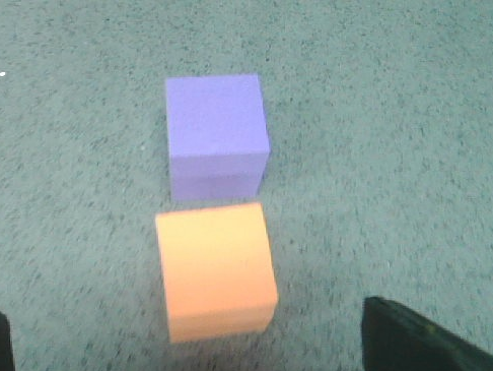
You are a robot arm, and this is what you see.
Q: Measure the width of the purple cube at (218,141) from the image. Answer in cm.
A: It's about 5.9 centimetres across.
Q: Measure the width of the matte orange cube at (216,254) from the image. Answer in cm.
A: It's about 5.7 centimetres across.
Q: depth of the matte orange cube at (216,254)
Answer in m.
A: Roughly 0.266 metres from the viewpoint.
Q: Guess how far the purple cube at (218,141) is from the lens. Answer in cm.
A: 29.9 centimetres.
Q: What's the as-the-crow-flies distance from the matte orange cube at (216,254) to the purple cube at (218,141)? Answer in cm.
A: 7.4 centimetres
